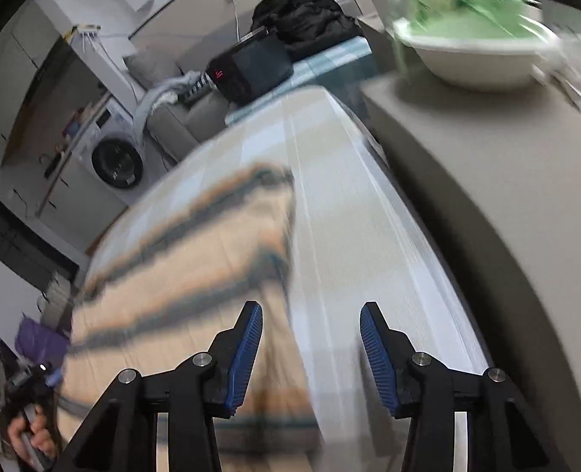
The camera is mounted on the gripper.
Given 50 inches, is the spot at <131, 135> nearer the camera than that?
no
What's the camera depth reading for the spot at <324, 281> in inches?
7.4
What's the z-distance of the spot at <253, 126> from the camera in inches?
16.6
